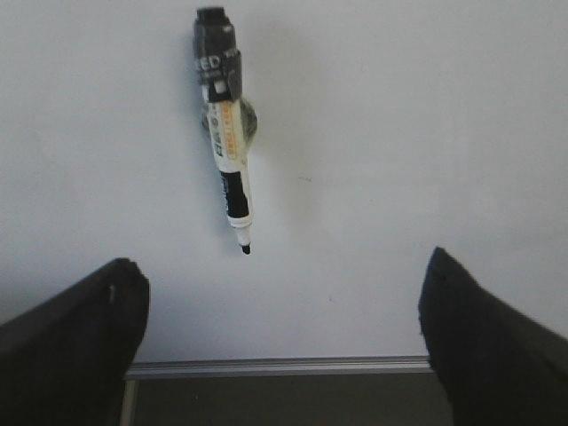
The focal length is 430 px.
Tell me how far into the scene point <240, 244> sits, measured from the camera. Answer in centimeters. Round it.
25
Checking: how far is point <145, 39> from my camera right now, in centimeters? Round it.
22
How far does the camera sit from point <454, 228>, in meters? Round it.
0.28
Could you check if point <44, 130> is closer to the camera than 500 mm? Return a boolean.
True
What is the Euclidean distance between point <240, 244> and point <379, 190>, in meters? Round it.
0.09
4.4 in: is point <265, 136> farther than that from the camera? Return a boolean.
True
